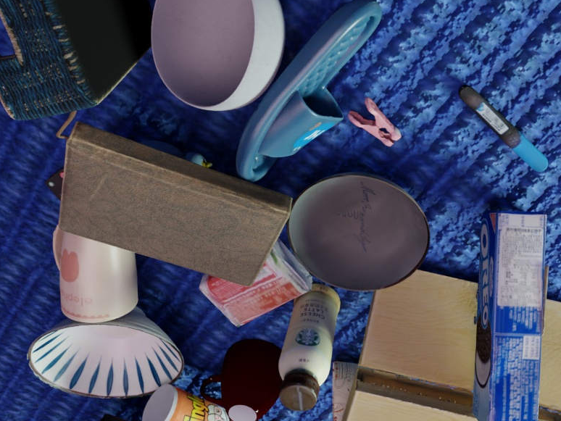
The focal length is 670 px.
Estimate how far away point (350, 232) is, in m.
0.690
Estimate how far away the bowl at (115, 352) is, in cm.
81.9
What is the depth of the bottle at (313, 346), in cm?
74.8
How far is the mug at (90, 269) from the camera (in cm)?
75.1
